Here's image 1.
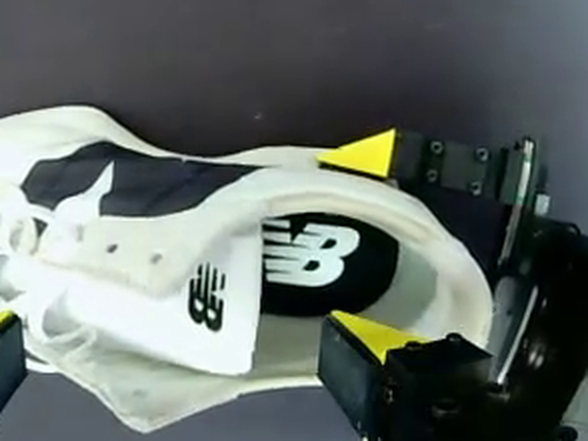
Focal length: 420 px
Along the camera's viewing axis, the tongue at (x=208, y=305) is 12 centimetres out.
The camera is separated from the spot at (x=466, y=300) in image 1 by 15 centimetres.
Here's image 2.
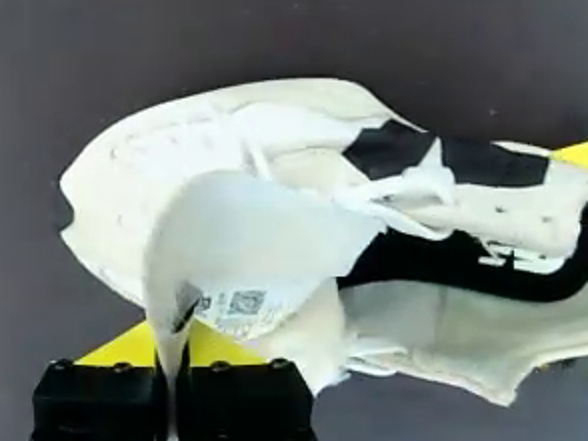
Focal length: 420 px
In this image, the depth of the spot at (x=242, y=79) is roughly 20 centimetres.
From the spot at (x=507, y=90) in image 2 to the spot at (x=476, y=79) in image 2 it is 2 centimetres.
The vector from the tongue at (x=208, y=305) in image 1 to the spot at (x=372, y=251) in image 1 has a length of 9 centimetres.
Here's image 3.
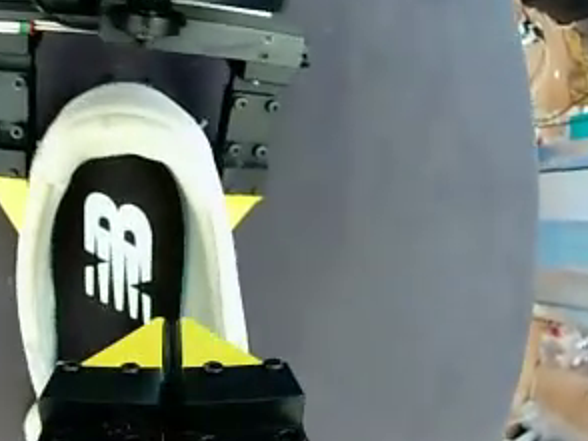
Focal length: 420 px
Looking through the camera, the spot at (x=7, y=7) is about 11 centimetres away.
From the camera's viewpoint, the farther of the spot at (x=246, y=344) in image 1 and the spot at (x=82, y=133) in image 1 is the spot at (x=82, y=133) in image 1.
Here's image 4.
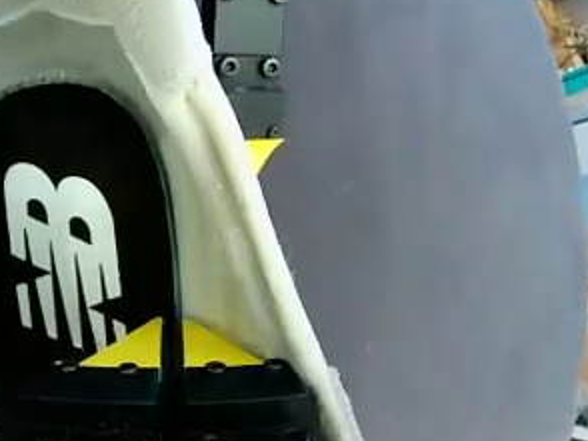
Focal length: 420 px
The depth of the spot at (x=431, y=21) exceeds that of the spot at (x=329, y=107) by 4 centimetres.
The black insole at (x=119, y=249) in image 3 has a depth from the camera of 17 centimetres.
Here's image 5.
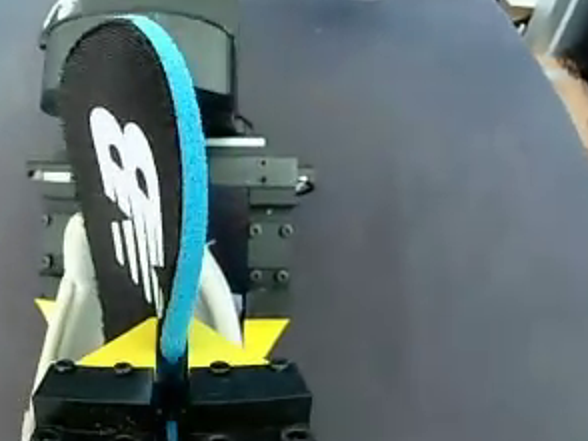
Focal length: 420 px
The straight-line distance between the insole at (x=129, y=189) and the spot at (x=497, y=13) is 49 centimetres.
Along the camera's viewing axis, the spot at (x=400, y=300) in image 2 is 19 centimetres out.
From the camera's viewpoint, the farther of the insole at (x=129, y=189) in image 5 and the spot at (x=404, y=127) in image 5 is the spot at (x=404, y=127) in image 5.
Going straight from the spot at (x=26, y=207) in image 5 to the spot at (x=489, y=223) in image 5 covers 32 centimetres.
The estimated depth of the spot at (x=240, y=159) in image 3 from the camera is 17 centimetres.
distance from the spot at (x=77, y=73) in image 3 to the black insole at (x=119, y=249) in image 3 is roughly 10 centimetres
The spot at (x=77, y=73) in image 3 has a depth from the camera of 19 centimetres.
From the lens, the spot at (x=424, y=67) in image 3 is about 29 centimetres away.
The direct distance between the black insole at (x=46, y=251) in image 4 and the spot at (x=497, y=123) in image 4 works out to 26 centimetres.
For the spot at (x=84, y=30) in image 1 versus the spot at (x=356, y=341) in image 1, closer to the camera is the spot at (x=356, y=341) in image 1.
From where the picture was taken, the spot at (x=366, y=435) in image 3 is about 29 centimetres away.
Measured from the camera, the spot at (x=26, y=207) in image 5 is 25 centimetres away.
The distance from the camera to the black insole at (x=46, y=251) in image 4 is 9 centimetres.
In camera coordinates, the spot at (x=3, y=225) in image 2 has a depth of 20 centimetres.
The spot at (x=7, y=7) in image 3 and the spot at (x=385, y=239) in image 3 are 25 centimetres apart.
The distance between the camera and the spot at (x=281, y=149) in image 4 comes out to 17 centimetres.
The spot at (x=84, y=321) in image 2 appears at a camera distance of 22 centimetres.
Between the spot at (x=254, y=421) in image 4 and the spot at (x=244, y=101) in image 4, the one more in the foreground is the spot at (x=254, y=421) in image 4.
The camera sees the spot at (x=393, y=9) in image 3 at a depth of 28 centimetres.
